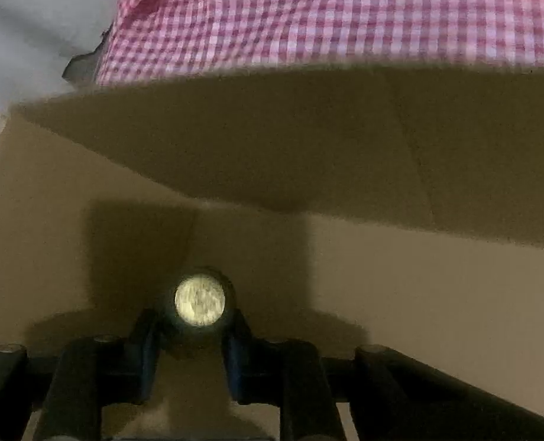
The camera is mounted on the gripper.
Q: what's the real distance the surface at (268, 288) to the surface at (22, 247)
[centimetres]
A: About 10.7 cm
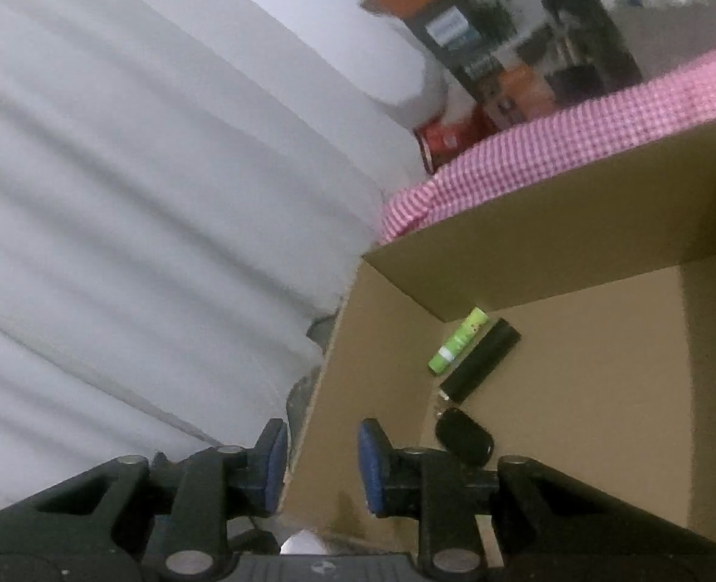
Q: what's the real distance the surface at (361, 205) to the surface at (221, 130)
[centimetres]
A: About 53.9 cm
